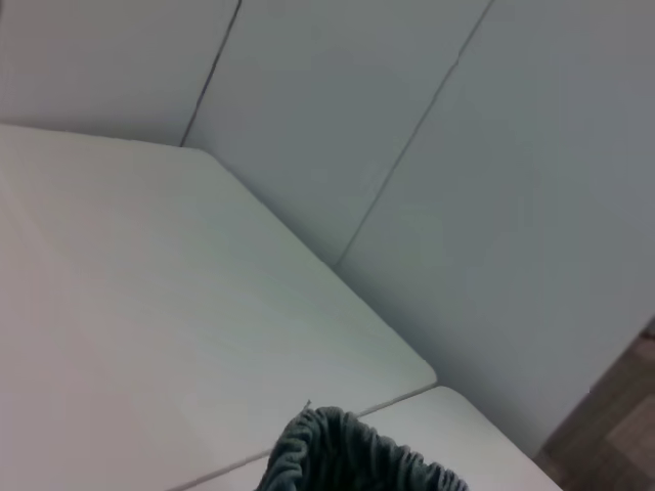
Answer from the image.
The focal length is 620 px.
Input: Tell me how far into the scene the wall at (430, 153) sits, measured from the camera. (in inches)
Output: Looks like 32 inches.
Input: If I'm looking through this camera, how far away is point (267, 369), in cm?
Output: Close to 65 centimetres.
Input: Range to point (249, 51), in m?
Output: 0.98 metres or so.
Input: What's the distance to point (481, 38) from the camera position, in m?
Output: 0.76 metres.
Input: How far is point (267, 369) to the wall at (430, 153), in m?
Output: ~0.36 metres
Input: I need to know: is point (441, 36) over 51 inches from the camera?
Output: No
